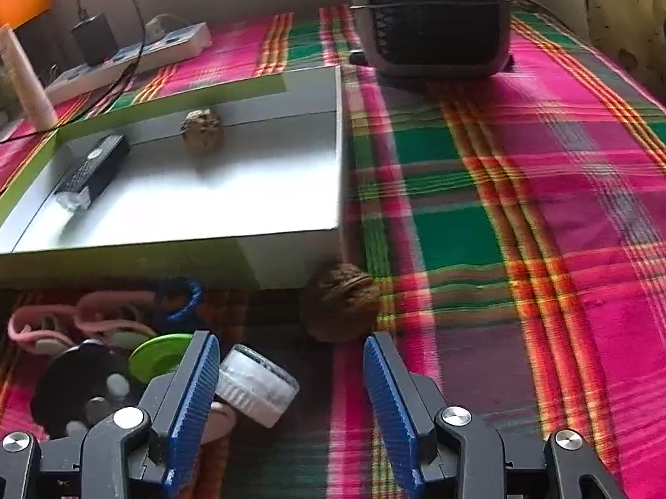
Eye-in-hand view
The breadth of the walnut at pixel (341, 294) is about 29 mm.
